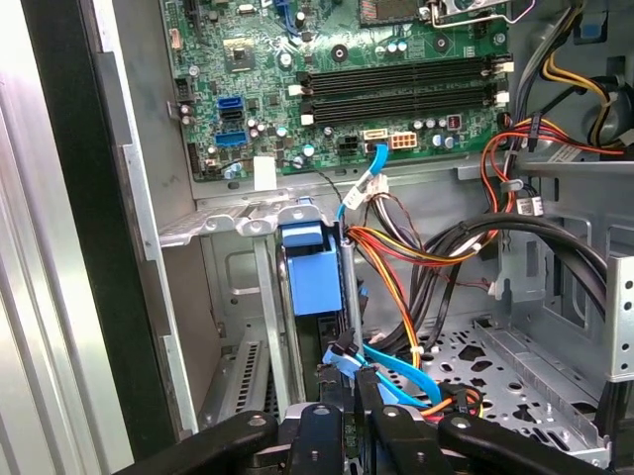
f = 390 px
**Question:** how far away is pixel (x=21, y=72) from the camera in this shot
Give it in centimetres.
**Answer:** Pixel (x=21, y=72) sits about 29.6cm away.

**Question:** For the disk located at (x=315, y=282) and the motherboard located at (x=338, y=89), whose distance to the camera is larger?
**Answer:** It would be the motherboard.

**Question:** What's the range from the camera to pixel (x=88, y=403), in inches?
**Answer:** I'd say 13.8in.

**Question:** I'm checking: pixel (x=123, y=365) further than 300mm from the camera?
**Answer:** no

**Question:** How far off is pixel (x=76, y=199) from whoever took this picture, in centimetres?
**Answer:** Its depth is about 14.4cm.

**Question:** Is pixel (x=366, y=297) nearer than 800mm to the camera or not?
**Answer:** yes

